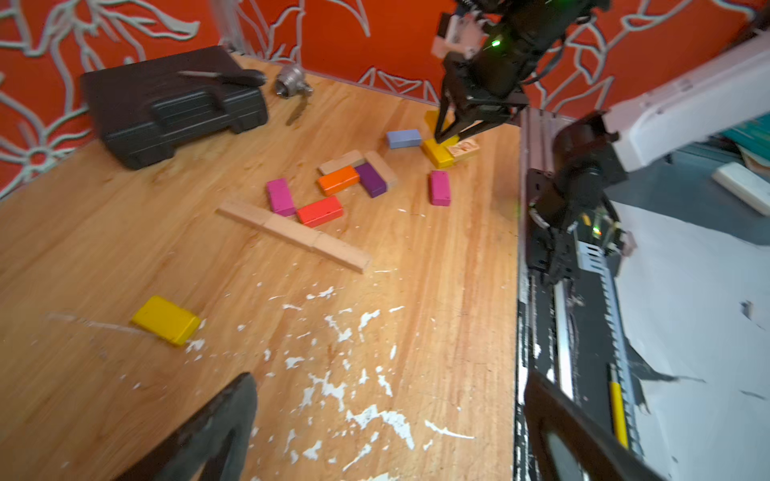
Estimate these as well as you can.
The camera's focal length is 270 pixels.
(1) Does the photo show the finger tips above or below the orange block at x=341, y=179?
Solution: below
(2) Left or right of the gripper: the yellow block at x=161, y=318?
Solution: left
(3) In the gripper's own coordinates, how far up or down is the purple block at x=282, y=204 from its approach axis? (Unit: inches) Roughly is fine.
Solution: 2 down
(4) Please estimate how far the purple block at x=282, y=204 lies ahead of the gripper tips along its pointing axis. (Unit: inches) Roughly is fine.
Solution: 12
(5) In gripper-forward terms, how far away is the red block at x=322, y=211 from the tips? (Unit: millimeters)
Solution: 300
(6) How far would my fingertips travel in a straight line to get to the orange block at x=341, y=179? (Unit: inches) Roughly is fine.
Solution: 14
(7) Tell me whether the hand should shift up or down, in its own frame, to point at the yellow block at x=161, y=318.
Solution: down
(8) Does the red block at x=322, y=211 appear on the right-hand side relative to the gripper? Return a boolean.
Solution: false
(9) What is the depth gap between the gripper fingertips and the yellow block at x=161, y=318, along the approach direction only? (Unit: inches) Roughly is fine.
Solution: 6
